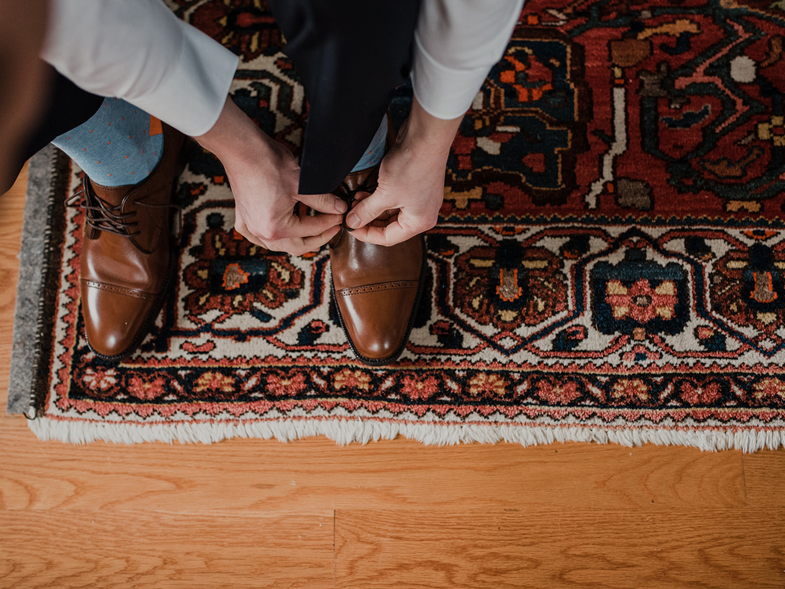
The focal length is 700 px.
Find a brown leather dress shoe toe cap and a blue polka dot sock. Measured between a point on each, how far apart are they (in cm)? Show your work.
Brown leather dress shoe toe cap: pixel (378, 316), depth: about 79.2 cm
Blue polka dot sock: pixel (115, 143), depth: about 71.6 cm
Offset across the image: about 32.5 cm
Depth offset = 79.2 - 71.6 = 7.6 cm
Distance = sqrt(offset across the image^2 + depth offset^2) = sqrt(32.5^2 + 7.6^2) = 33.4 cm
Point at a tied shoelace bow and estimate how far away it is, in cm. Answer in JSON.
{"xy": [112, 212], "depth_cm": 78.7}
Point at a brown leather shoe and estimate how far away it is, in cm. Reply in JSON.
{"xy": [128, 253], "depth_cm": 80.5}
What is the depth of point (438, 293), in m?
0.840
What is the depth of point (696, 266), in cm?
82.7
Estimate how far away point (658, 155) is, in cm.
85.4
